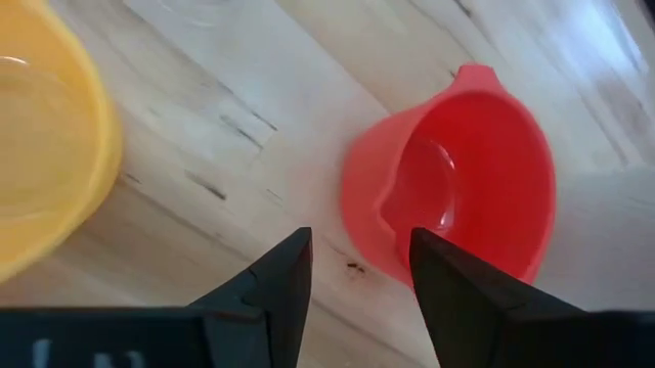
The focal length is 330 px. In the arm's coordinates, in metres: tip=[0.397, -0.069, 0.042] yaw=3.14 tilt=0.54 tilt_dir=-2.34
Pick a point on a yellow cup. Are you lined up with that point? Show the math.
Yellow cup: pixel (59, 129)
Going straight down, the gripper lands at: (314, 227)
Gap right in the picture ~ -0.095 m
Gap up in the picture ~ 0.037 m
Picture right, in the arm's axes = (cos(yaw), sin(yaw)) = (cos(3.14), sin(3.14)) = (-1.000, 0.002)
Picture up, in the arm's axes = (-sin(yaw), cos(yaw)) = (-0.002, -1.000)
Move = gap right * picture right + gap up * picture up = -0.095 * (-1.000, 0.002) + 0.037 * (-0.002, -1.000) = (0.095, -0.037) m
New position = tip + move = (0.397, -0.069) + (0.095, -0.037) = (0.492, -0.106) m
Distance to move = sqrt(0.095**2 + (-0.037)**2) = 0.102 m
Lined up (within 0.02 m)? 0.102 >= 0.02, so no
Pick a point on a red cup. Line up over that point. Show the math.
Red cup: pixel (448, 170)
Going straight down, the gripper lands at: (314, 227)
Gap right in the picture ~ 0.072 m
Gap up in the picture ~ 0.028 m
Picture right, in the arm's axes = (cos(yaw), sin(yaw)) = (cos(3.14), sin(3.14)) = (-1.000, 0.002)
Picture up, in the arm's axes = (-sin(yaw), cos(yaw)) = (-0.002, -1.000)
Move = gap right * picture right + gap up * picture up = 0.072 * (-1.000, 0.002) + 0.028 * (-0.002, -1.000) = (-0.072, -0.028) m
New position = tip + move = (0.397, -0.069) + (-0.072, -0.028) = (0.325, -0.097) m
Distance to move = sqrt((-0.072)**2 + (-0.028)**2) = 0.077 m
Already lined up (within 0.02 m)? 0.077 >= 0.02, so no
